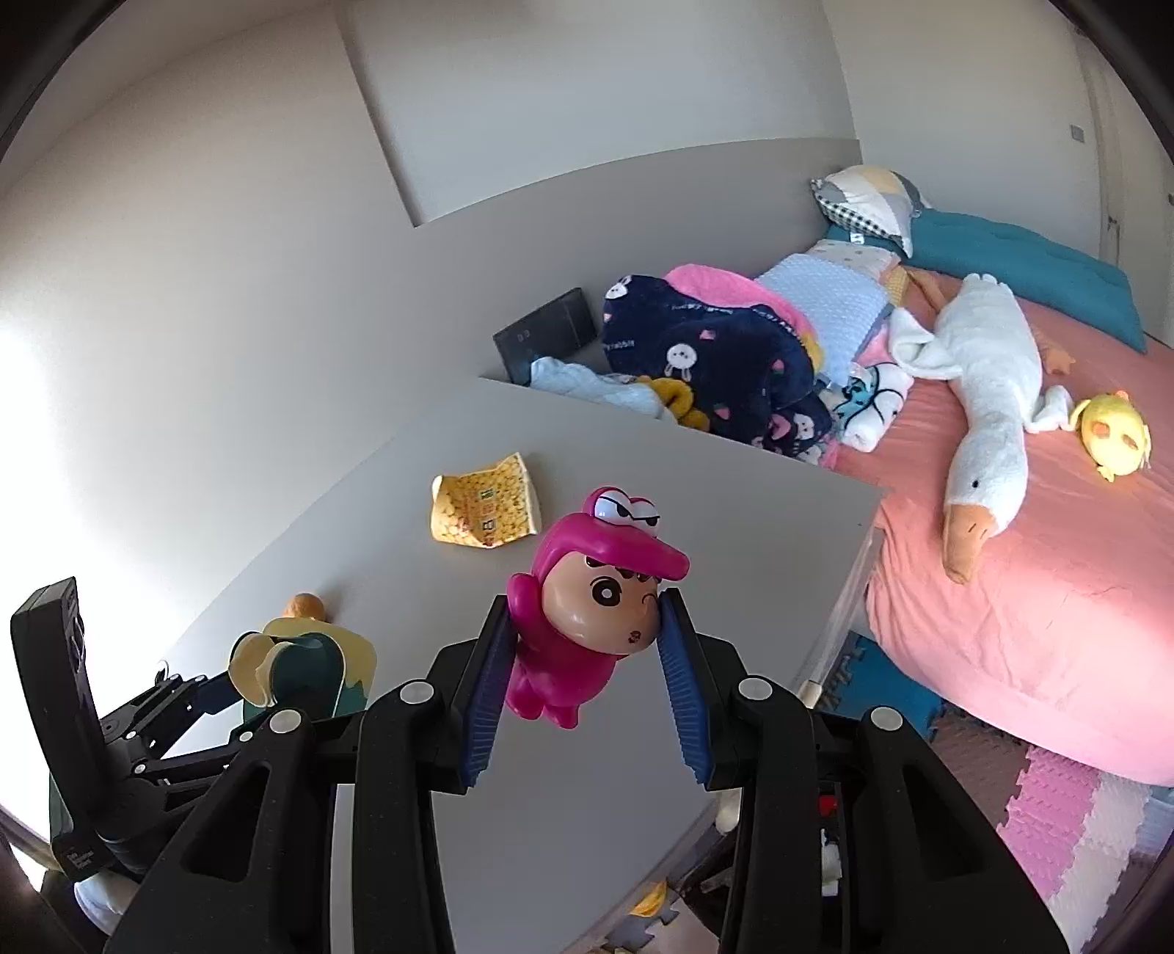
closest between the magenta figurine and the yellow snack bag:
The magenta figurine
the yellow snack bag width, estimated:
0.08 m
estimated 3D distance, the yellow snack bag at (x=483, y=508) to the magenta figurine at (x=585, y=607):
0.26 m
